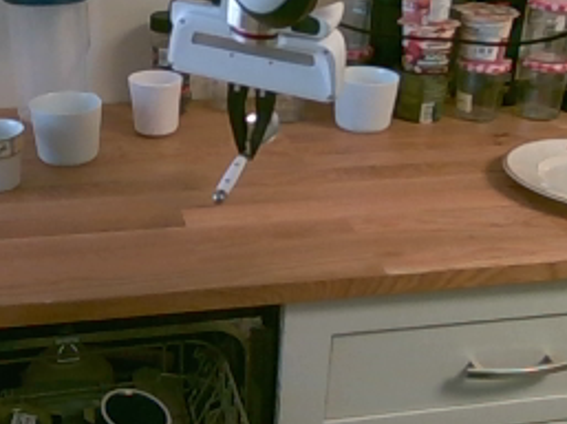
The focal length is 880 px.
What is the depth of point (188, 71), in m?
1.00
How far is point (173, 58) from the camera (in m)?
1.00
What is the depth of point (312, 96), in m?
0.96
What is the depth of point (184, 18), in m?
0.96
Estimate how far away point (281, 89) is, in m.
0.97
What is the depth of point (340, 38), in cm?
93.8
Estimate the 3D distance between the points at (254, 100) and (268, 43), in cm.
8.0
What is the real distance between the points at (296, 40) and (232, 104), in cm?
12.2
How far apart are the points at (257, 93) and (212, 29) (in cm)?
8.8
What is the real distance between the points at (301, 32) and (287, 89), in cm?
7.7
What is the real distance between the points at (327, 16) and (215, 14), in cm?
12.6
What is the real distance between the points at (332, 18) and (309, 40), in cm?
3.1
